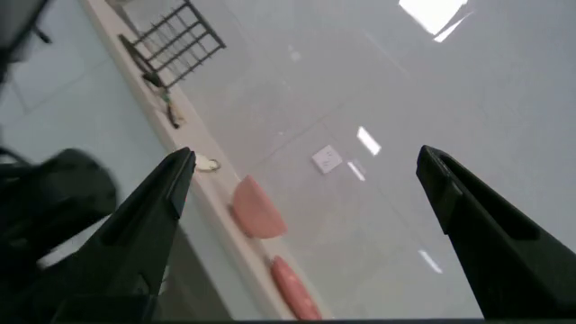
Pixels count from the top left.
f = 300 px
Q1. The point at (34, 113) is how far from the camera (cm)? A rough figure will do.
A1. 67 cm.

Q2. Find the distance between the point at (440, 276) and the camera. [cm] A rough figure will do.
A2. 95 cm.

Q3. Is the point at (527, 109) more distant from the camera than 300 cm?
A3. No.

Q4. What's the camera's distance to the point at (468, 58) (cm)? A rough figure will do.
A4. 115 cm.

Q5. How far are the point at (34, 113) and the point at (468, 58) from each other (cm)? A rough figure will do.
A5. 142 cm.

